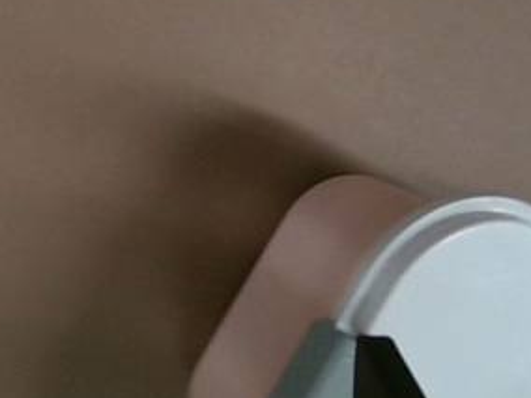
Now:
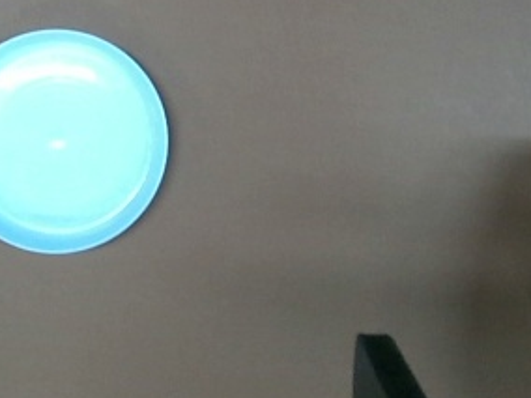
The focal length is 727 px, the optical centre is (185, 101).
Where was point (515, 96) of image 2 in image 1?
[233, 35]
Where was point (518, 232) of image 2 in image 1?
[177, 225]
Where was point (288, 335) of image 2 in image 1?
out of view
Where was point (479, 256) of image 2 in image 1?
[113, 245]
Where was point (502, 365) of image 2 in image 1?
[99, 393]
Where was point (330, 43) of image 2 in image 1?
out of view
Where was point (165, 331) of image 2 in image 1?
out of view
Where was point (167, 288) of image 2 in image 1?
out of view
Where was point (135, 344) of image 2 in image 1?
out of view
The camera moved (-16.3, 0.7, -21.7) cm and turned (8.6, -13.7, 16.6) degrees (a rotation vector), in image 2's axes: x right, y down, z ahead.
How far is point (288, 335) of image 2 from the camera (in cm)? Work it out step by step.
Match in image 1: out of view, so can't triangulate
Depth by eye ≈ 61.9 cm
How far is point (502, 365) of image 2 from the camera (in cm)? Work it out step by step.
Match in image 1: (99, 393)
Lens distortion: small
Corrected for the turn = (99, 393) rotated by (-8.6, 13.7, -16.6) degrees = (384, 521)
Shift in y = 521 - 365 = 156 px
Pixels from centre = 521 - 101 = 420 px
Depth = (focal length * move down - pixels from centre * move ahead) / shift = (727 * 0.7 - 420 * (-21.7)) / 156 = (508.9 - (-9114)) / 156 = 9622.9 / 156 = 61.7 cm
